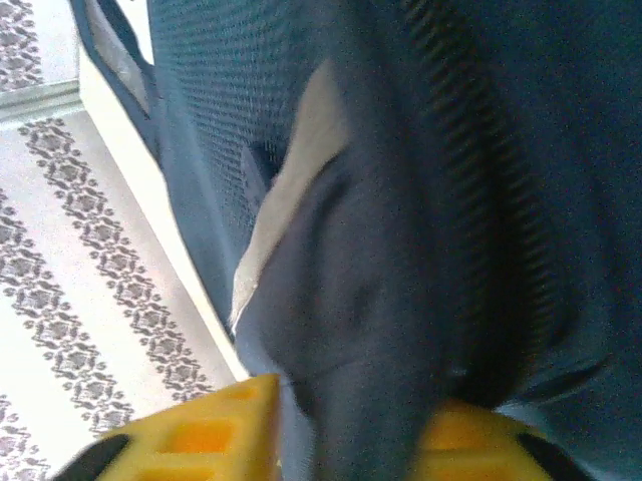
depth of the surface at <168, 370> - 727 millimeters.
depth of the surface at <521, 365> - 75 millimeters.
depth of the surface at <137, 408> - 692 millimeters.
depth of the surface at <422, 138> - 65 millimeters.
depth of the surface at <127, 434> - 64 millimeters.
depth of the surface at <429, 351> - 63 millimeters.
